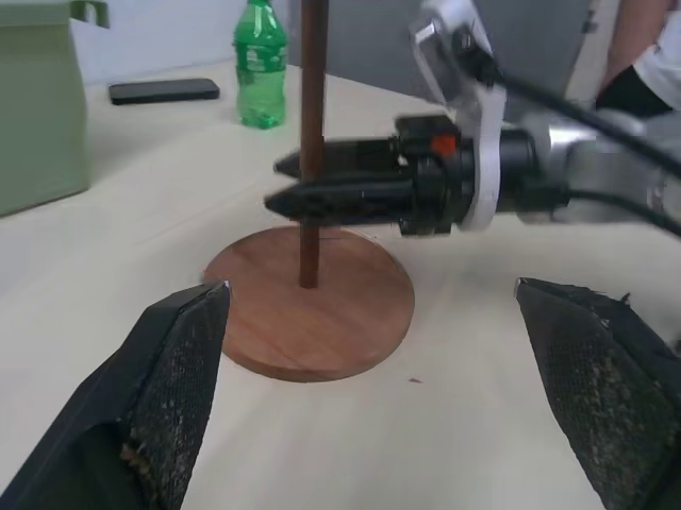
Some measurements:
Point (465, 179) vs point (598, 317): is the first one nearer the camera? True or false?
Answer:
false
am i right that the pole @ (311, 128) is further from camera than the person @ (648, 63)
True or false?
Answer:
false
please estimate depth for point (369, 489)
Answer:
roughly 18.5 cm
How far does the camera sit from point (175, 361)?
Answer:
roughly 7.0 cm
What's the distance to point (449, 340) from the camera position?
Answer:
roughly 26.1 cm
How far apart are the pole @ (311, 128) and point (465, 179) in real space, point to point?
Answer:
roughly 7.8 cm
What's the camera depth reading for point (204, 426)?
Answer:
roughly 8.3 cm
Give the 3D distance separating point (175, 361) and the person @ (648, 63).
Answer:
roughly 104.1 cm
